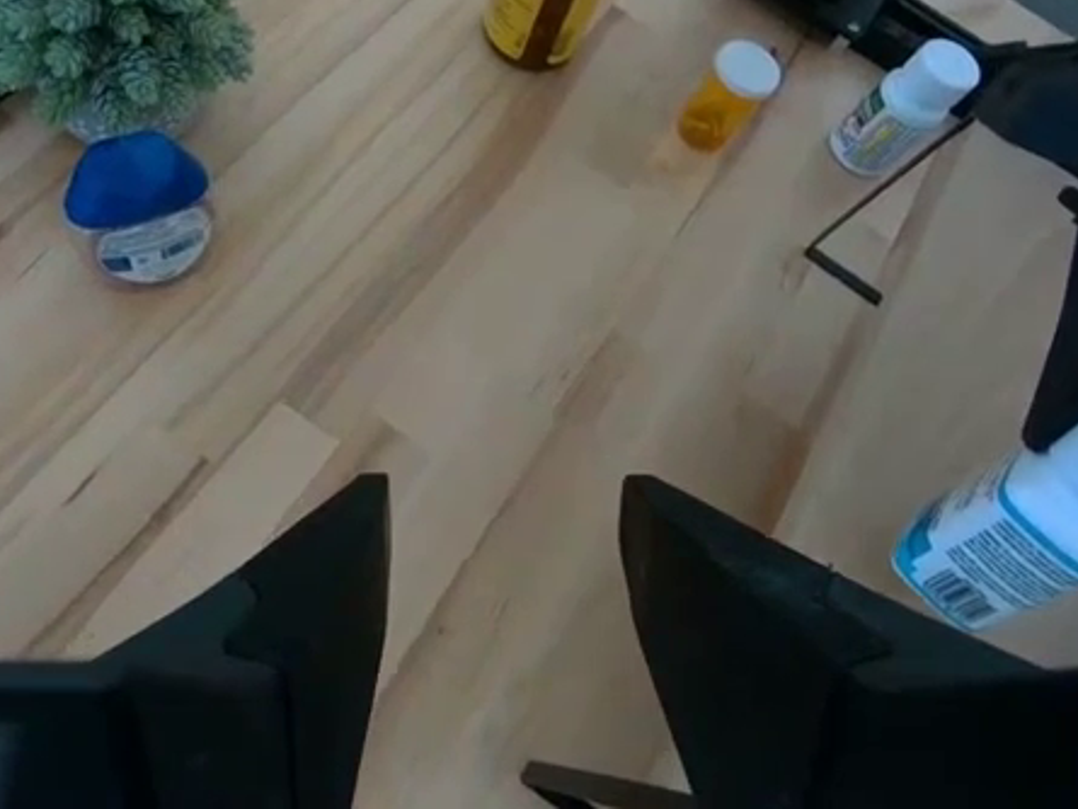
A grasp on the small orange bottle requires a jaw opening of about 4.1 cm.
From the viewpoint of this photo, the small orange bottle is 53.2 cm away.
